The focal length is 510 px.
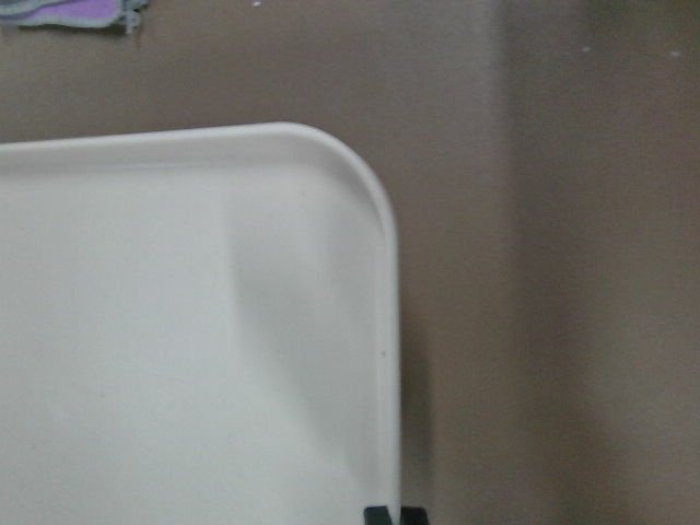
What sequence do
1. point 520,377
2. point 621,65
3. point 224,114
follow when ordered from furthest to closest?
point 224,114
point 520,377
point 621,65

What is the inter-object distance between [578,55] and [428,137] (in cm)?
7.8

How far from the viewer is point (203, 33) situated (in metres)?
0.294

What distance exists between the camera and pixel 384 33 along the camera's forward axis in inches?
10.36

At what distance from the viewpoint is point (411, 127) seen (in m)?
0.264

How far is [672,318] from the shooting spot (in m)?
0.237

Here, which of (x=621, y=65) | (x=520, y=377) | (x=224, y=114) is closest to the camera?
(x=621, y=65)

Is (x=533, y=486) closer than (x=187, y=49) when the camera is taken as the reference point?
Yes

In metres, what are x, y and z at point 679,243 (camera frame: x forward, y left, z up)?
(0.233, -0.151, 0.008)

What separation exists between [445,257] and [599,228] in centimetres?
7.5

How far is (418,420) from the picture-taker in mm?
278

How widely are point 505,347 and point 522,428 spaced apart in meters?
0.043

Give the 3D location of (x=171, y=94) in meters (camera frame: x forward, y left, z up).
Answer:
(0.304, 0.108, 0.100)

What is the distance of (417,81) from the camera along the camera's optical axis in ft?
0.855

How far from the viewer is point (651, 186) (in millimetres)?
234

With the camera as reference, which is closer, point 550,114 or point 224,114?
point 550,114

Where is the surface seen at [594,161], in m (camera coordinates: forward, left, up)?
(0.240, -0.115, 0.047)

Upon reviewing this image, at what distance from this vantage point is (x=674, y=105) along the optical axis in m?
0.228

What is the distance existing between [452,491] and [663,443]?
0.108 meters

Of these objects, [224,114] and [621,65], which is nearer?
[621,65]

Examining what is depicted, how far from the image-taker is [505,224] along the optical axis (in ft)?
0.836

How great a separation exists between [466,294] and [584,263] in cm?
5.9

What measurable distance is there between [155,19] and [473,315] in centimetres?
25.4
